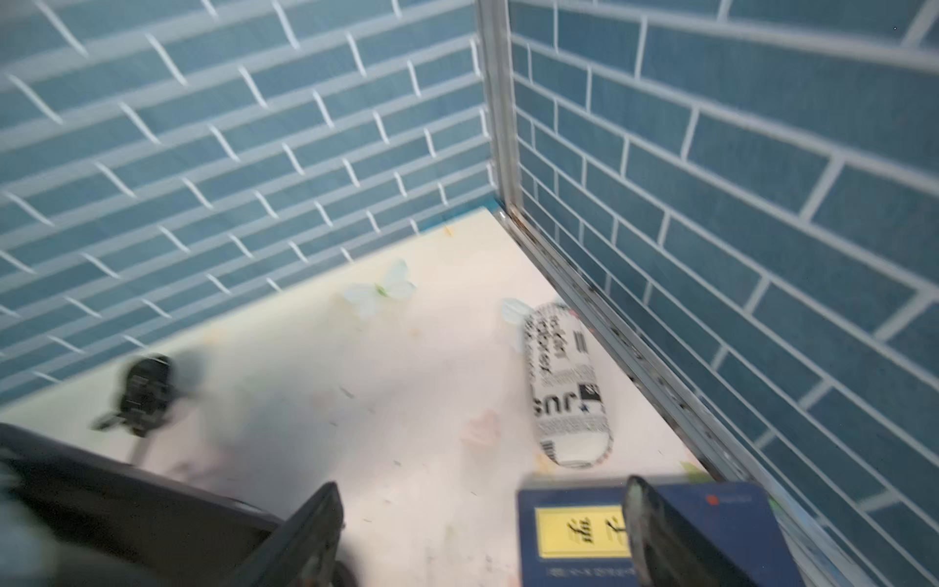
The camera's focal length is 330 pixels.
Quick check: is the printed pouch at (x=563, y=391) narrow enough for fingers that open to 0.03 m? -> No.
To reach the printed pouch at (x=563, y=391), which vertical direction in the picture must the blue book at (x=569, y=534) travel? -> up
